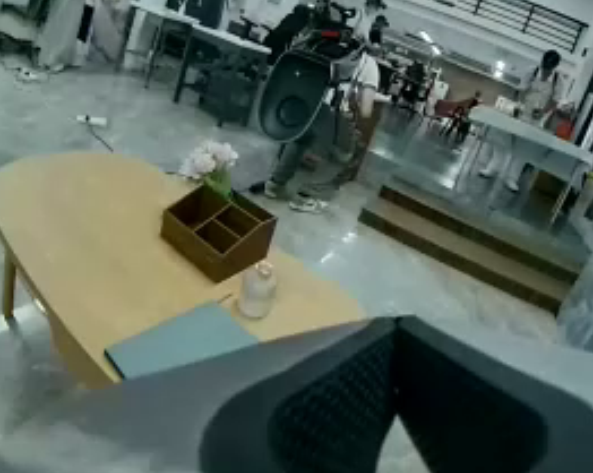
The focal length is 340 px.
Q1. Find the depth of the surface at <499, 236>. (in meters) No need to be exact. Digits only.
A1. 2.0

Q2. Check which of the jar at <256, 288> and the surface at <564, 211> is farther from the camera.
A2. surface at <564, 211>

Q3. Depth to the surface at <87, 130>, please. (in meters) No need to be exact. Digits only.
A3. 2.1

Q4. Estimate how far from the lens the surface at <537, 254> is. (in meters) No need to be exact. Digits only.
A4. 1.9

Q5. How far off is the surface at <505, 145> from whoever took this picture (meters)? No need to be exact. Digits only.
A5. 2.6

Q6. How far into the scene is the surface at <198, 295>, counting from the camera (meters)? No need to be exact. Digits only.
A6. 0.7

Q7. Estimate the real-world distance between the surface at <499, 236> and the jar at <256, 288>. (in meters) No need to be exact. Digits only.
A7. 2.0

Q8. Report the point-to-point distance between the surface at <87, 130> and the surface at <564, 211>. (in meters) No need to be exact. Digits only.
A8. 4.1

